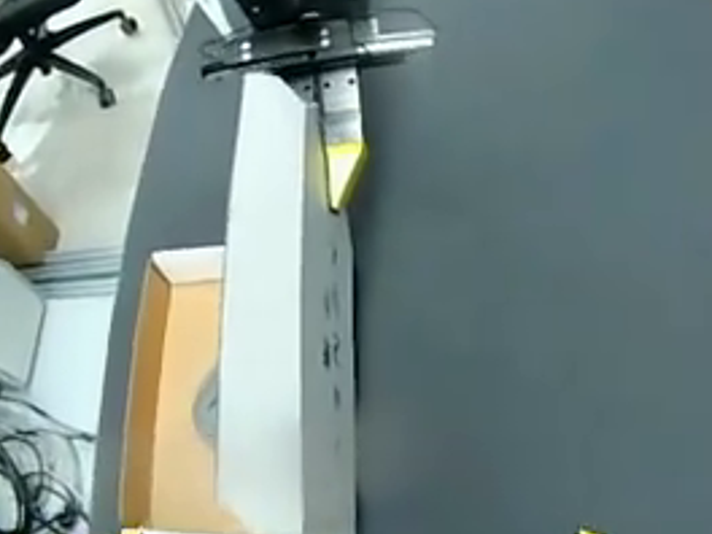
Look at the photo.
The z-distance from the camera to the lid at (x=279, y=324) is 202 millimetres.
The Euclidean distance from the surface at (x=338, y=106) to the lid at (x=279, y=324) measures 154 millimetres.
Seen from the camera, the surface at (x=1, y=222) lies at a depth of 1170 millimetres.
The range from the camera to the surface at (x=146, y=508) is 342 millimetres.
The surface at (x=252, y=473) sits 175 millimetres from the camera.
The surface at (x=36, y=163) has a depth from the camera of 1575 millimetres.
